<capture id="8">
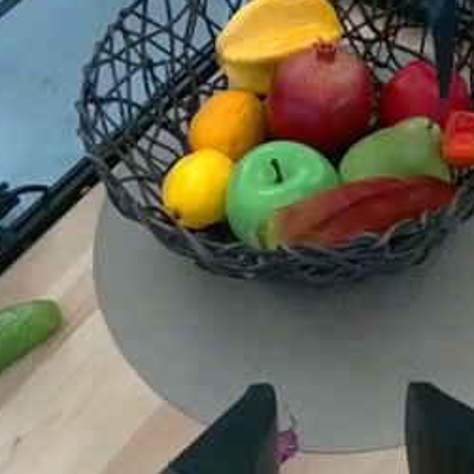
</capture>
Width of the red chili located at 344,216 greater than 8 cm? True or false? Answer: False.
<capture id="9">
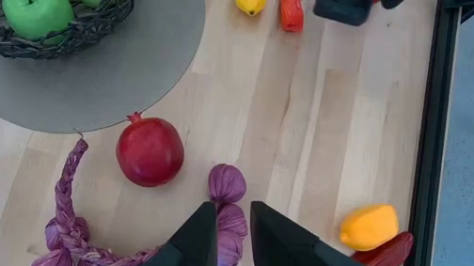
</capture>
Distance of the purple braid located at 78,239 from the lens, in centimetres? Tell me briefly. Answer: It's 33.6 cm away.
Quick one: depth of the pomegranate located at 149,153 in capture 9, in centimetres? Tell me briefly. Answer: 33.5 cm.
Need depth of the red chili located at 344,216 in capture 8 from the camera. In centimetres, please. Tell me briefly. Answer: It's about 35.3 cm away.
